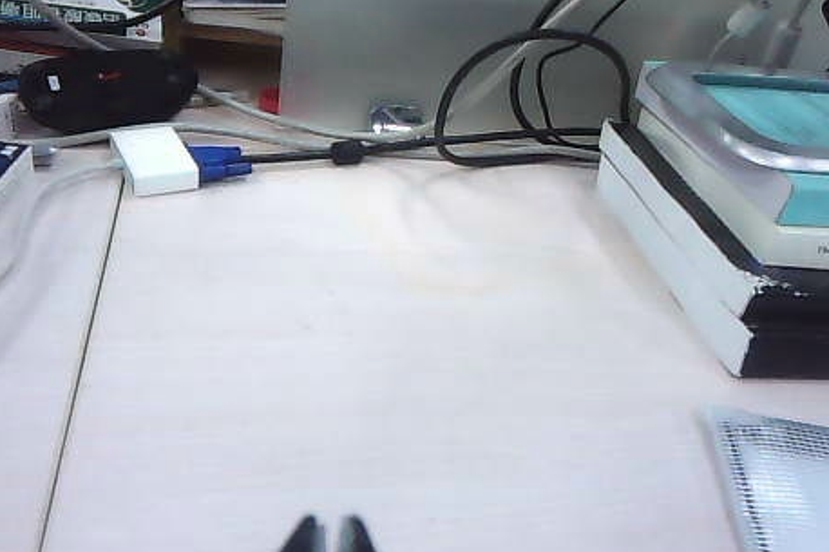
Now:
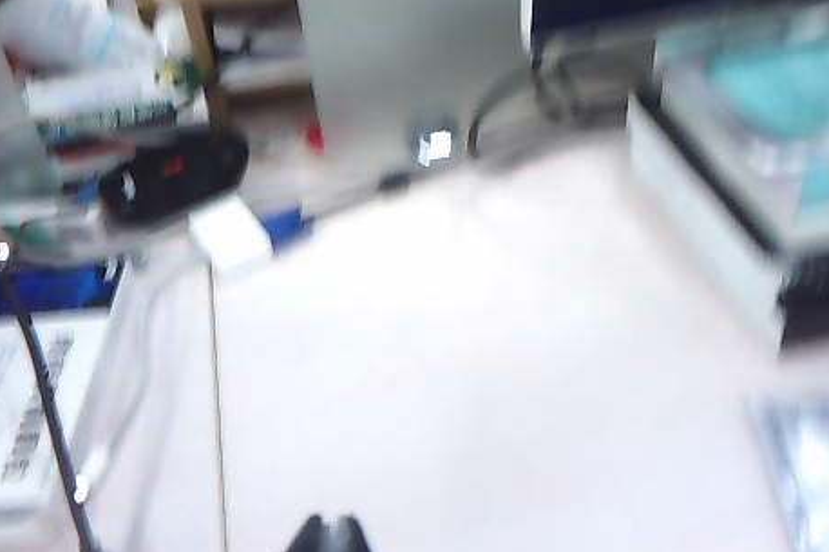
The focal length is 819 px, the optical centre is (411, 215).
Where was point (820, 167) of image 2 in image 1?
[811, 176]
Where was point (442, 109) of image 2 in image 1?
[409, 97]
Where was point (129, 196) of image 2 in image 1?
[51, 87]
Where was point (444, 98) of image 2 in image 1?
[412, 87]
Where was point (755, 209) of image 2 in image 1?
[730, 224]
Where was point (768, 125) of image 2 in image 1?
[757, 137]
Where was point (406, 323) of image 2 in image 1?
[334, 272]
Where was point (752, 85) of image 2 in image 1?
[740, 108]
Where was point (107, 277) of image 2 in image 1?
[4, 152]
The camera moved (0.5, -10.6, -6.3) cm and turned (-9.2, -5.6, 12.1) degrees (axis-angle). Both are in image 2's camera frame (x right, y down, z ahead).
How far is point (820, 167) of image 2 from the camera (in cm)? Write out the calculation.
Same point in image 1: (811, 176)
Lens distortion: small
Without the rotation = (811, 176) rotated by (9.2, 5.6, -12.1) degrees = (896, -63)
Shift in y = -63 - 167 = -230 px
Pixels from centre = -63 - 215 = -278 px
Depth = (focal length * move down - pixels from centre * move ahead) / shift = (819 * (-10.6) - (-278) * (-6.3)) / (-230) = (-8681.4 - 1751.4) / (-230) = -10432.8 / (-230) = 45.4 cm
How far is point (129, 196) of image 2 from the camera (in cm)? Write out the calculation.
Same point in image 1: (51, 87)
Lens distortion: small
Without the rotation = (51, 87) rotated by (9.2, 5.6, -12.1) degrees = (101, 27)
Shift in y = 27 - 196 = -169 px
Pixels from centre = 27 - 215 = -188 px
Depth = (focal length * move down - pixels from centre * move ahead) / shift = (819 * (-10.6) - (-188) * (-6.3)) / (-169) = (-8681.4 - 1184.4) / (-169) = -9865.8 / (-169) = 58.4 cm
